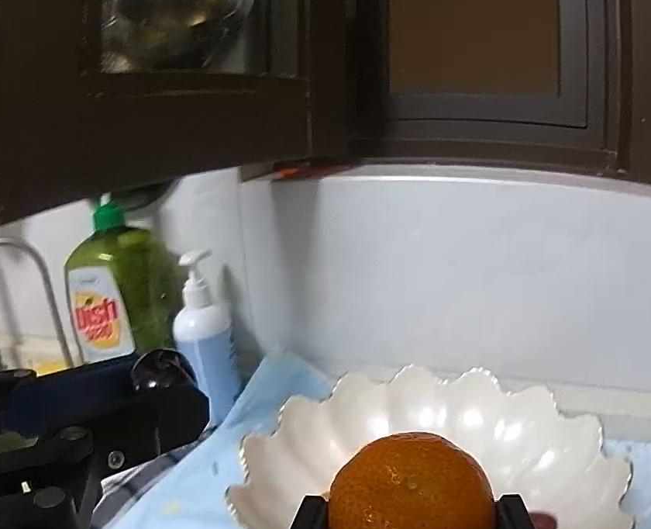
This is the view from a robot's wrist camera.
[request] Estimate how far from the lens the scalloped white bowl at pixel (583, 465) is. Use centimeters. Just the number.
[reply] 30.2
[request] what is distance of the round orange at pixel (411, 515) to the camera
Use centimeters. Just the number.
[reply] 9.3
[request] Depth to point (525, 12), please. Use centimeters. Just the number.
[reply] 47.3
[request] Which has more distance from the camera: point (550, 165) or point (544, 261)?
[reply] point (550, 165)
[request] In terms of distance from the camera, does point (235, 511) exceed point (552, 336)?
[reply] no
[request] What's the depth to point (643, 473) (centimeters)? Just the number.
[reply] 32.5
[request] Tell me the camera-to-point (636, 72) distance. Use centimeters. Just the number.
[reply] 37.1
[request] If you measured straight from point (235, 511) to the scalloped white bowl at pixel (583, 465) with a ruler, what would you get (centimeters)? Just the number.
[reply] 26.0
